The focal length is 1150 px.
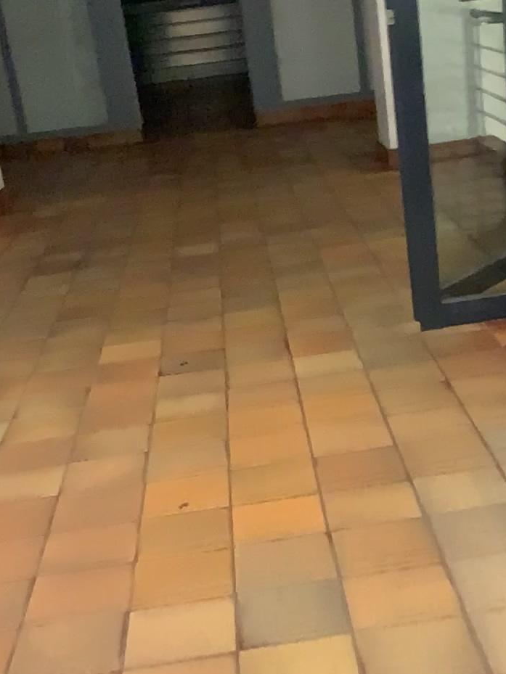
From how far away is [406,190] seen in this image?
423 cm

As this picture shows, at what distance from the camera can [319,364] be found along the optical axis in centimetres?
418

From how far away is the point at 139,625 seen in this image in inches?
103

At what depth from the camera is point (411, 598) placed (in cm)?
257

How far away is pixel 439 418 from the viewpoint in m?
3.55

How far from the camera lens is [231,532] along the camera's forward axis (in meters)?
3.00

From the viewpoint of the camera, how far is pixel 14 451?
12.4 ft

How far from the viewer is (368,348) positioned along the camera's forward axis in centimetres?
429

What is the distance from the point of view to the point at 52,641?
2597 millimetres

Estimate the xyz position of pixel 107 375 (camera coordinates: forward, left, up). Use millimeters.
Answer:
(4353, 541, -146)
